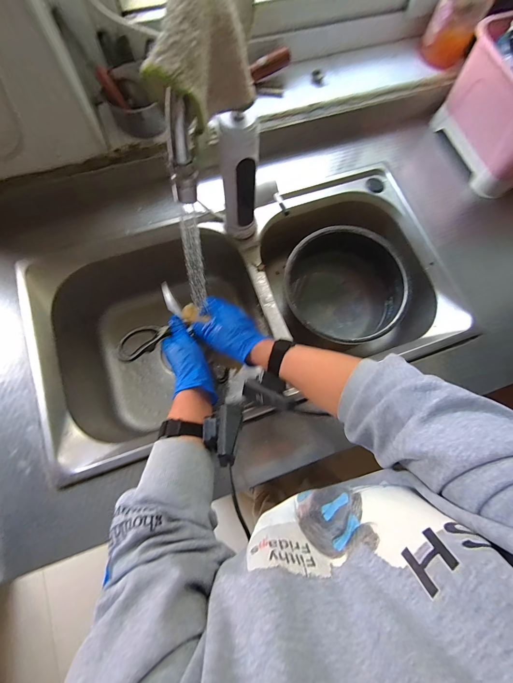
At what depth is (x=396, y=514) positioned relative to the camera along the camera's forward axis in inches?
8.74

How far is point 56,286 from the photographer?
53.0 cm

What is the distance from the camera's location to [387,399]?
0.286m

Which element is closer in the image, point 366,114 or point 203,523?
point 203,523

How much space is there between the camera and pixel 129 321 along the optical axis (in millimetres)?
686

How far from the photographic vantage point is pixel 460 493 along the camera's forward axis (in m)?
0.212

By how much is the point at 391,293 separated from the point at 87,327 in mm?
646

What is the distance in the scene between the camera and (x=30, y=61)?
36.7 cm

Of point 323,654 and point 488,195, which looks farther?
point 488,195

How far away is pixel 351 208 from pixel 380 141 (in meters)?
0.312

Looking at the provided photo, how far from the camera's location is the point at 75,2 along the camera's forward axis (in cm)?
41.9

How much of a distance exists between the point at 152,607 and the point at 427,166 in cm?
90.0

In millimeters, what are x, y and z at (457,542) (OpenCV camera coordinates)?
(121, 122, 174)

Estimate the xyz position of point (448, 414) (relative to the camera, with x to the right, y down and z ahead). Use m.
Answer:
(0.169, 0.064, 0.254)

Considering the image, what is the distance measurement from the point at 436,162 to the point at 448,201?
9.4 cm

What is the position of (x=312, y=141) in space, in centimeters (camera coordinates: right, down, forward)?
(17.5, -62.8, 90.4)

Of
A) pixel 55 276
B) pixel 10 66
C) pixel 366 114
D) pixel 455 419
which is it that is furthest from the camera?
pixel 366 114

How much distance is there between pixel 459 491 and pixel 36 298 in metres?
0.633

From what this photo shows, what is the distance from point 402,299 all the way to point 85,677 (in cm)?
60.4

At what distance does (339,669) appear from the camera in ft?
0.519

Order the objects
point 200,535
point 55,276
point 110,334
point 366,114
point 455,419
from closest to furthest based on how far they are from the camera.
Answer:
point 455,419
point 200,535
point 55,276
point 110,334
point 366,114

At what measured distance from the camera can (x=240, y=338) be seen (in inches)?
16.27

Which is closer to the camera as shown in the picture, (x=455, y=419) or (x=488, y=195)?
(x=455, y=419)
